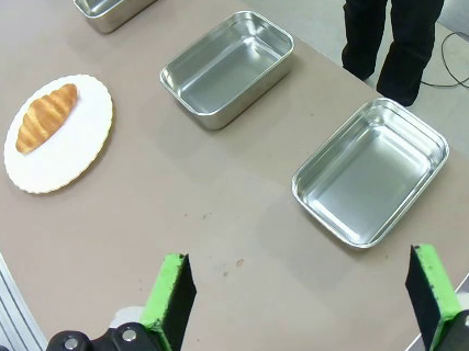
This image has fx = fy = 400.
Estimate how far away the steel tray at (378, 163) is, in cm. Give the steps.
Actual span: about 18.3 cm
Edges: (324, 226), (412, 115)
Apparent span = sqrt((412 - 324)^2 + (226 - 115)^2) = 142 px
Distance from the camera = focal length * actual span / apparent span = 400 * 18.3 / 142 = 51.5 cm
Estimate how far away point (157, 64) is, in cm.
64.8
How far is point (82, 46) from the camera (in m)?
0.694
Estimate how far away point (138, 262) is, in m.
0.492
